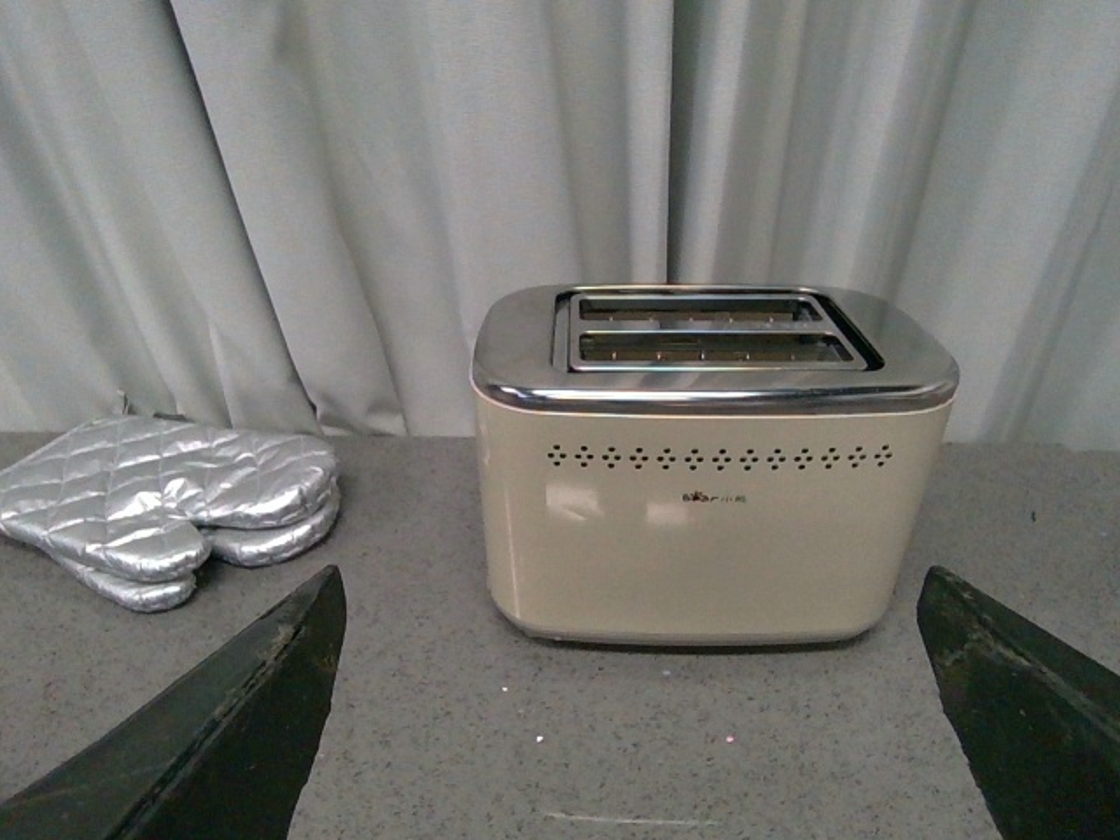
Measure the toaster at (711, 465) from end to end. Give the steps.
Physical size ≈ 23.4 cm
Edges: (478, 465), (931, 465)
Size in pixels = 931 − 478 = 453 px
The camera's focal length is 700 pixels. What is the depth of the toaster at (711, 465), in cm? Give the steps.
Depth = focal length × physical size / size in pixels = 700 × 23.4 / 453 = 36.2 cm
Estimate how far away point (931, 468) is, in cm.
35.9
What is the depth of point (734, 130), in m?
0.51
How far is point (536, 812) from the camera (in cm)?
33.9
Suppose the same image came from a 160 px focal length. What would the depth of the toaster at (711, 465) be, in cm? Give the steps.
Depth = focal length × physical size / size in pixels = 160 × 23.4 / 453 = 8.3 cm
